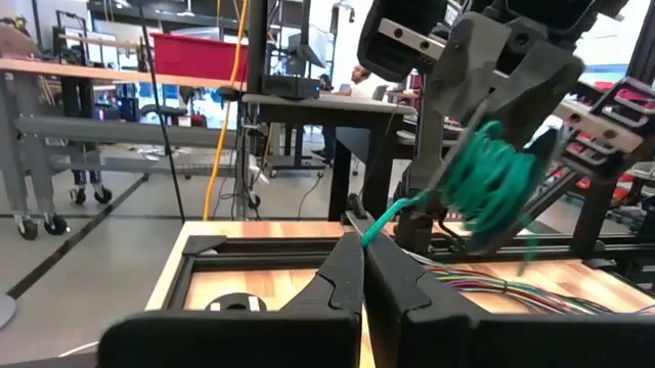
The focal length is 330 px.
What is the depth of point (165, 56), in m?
1.685
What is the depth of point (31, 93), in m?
1.763
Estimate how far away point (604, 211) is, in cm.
61.9
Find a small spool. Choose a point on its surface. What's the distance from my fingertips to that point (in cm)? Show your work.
Where the fingertips would meet: at (360, 245), depth ~ 11.0 cm
Small spool: at (244, 302), depth ~ 38.0 cm
Ahead = object depth - fingertip depth = 38.0 - 11.0 = 27.0 cm
Right of the fingertips ~ -10.9 cm
Down from the fingertips ~ 11.3 cm
Distance = sqrt(ahead**2 + right**2 + down**2) = sqrt(27.0**2 + (-10.9)**2 + 11.3**2) = 31.2 cm
